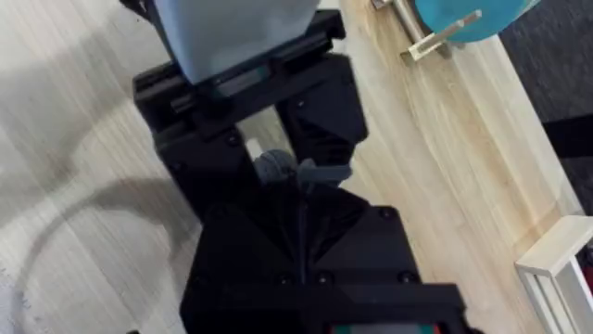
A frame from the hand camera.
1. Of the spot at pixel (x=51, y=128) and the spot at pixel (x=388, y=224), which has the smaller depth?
The spot at pixel (x=388, y=224)
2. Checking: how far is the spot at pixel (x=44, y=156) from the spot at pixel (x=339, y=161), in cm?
21.4 cm
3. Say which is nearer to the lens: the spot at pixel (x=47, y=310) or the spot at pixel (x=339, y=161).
The spot at pixel (x=339, y=161)
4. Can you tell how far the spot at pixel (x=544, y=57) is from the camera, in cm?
174.4 cm
